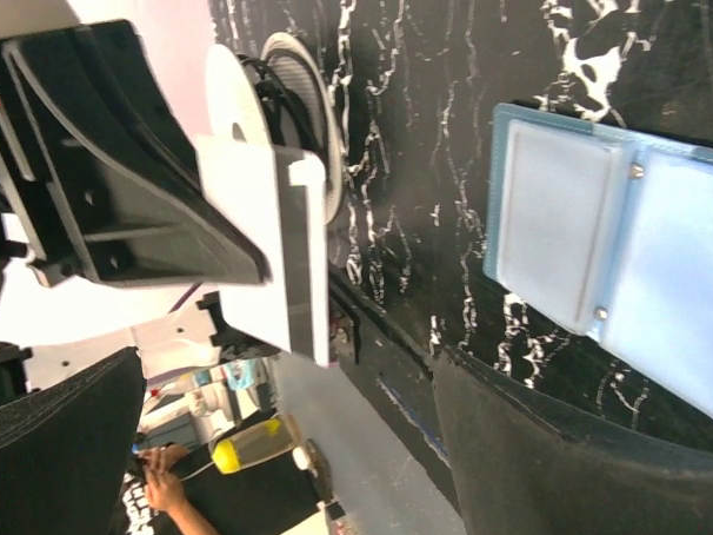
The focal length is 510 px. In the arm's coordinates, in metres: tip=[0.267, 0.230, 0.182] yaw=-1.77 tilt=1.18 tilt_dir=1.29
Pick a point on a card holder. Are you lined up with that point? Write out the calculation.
Card holder: pixel (640, 220)
Where the gripper would land if lowered vertically: (675, 221)
Error right in the image ≈ -0.012 m
Error up in the image ≈ -0.007 m
Image right, in the arm's axes = (cos(yaw), sin(yaw)) = (cos(-1.77), sin(-1.77)) = (-0.198, -0.980)
Image up, in the arm's axes = (-sin(yaw), cos(yaw)) = (0.980, -0.198)
Move = error right × image right + error up × image up = -0.012 × (-0.198, -0.980) + (-0.007) × (0.980, -0.198) = (-0.004, 0.013) m
Target = tip + move = (0.267, 0.230) + (-0.004, 0.013) = (0.263, 0.243) m
Distance to move = √((-0.004)² + 0.013²) = 0.014 m
Lined up (within 0.02 m)? 0.014 < 0.02, so yes
